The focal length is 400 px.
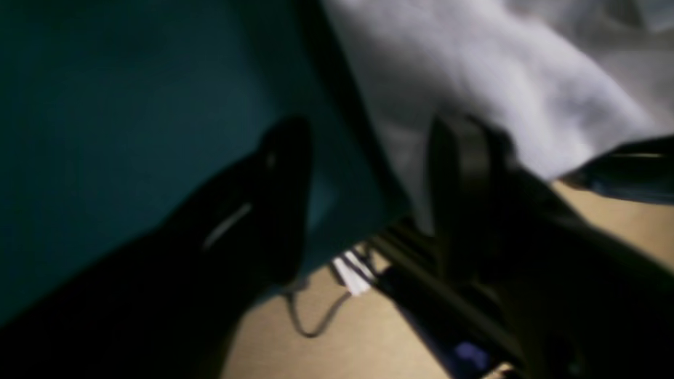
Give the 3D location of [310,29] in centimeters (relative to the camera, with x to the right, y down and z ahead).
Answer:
(-0.7, -4.6, 11.5)

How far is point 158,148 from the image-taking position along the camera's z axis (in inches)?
4.32

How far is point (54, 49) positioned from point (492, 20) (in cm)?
12.1

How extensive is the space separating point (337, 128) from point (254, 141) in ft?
0.09

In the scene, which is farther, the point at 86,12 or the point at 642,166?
the point at 642,166

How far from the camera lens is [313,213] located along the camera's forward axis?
5.16 inches

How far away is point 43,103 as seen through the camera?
0.331 feet

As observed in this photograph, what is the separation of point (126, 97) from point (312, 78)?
48 millimetres

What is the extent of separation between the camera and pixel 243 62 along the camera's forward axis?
112 millimetres

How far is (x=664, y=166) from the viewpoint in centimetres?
80.2

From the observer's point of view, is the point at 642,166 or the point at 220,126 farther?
the point at 642,166

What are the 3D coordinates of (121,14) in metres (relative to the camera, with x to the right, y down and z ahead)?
(-0.052, -0.043, 0.101)

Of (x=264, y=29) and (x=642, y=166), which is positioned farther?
(x=642, y=166)

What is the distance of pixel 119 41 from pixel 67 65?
0.042 feet

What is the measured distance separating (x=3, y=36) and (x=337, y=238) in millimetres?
99

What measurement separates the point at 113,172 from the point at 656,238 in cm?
183.0

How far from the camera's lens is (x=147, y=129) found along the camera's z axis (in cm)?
10.8

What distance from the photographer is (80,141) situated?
0.343 ft

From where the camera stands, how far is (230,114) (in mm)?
113

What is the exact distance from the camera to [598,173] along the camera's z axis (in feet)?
3.25

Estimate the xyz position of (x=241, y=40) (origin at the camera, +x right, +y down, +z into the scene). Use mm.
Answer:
(-26, -41, 110)
